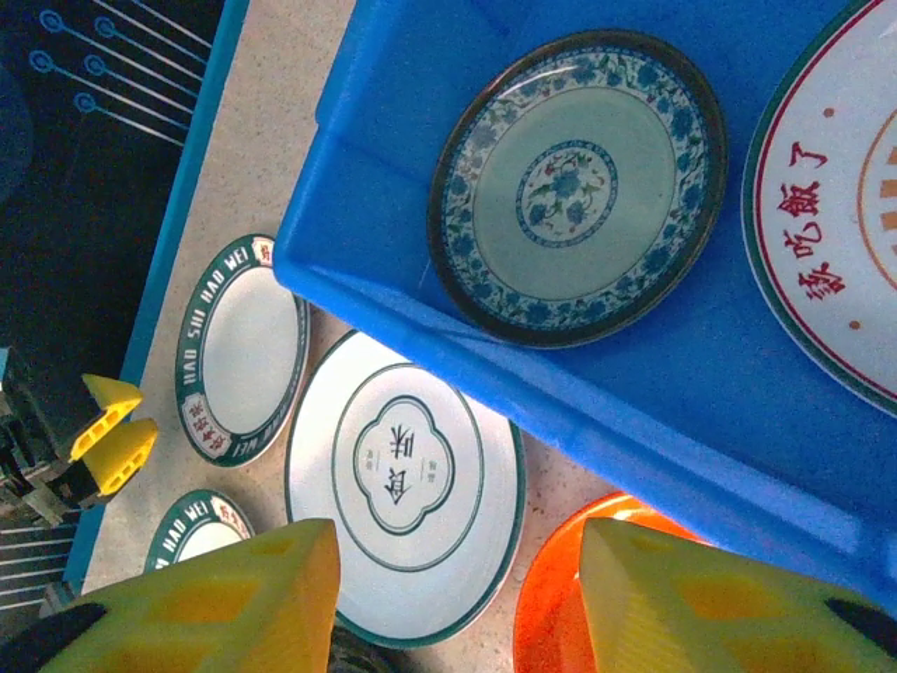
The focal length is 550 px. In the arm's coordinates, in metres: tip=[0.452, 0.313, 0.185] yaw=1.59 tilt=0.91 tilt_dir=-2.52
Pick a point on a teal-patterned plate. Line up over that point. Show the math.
Teal-patterned plate: pixel (578, 182)
Where the gripper would land: (697, 506)
Offset right in the picture: about -0.035 m
Offset up in the picture: about 0.151 m
Picture right, in the arm's axes = (cos(yaw), sin(yaw)) = (cos(1.59), sin(1.59)) = (-0.019, 1.000)
Picture up, in the arm's axes = (-sin(yaw), cos(yaw)) = (-1.000, -0.019)
Move = offset right * picture right + offset up * picture up = -0.035 * (-0.019, 1.000) + 0.151 * (-1.000, -0.019) = (-0.150, -0.038) m
Goal = tip + move = (0.452, 0.313) + (-0.150, -0.038) = (0.302, 0.275) m
Length of the move = sqrt((-0.150)^2 + (-0.038)^2) = 0.155 m
Lined up before moving (within 0.02 m)? 0.155 >= 0.02, so no
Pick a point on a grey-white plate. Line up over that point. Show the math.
Grey-white plate: pixel (404, 483)
Where the gripper would land: (697, 506)
Offset right in the picture: about -0.159 m
Offset up in the picture: about 0.011 m
Picture right, in the arm's axes = (cos(yaw), sin(yaw)) = (cos(1.59), sin(1.59)) = (-0.019, 1.000)
Picture up, in the arm's axes = (-sin(yaw), cos(yaw)) = (-1.000, -0.019)
Move = offset right * picture right + offset up * picture up = -0.159 * (-0.019, 1.000) + 0.011 * (-1.000, -0.019) = (-0.008, -0.159) m
Goal = tip + move = (0.452, 0.313) + (-0.008, -0.159) = (0.444, 0.154) m
Length of the move = sqrt((-0.008)^2 + (-0.159)^2) = 0.159 m
Lined up before moving (within 0.02 m)? 0.159 >= 0.02, so no
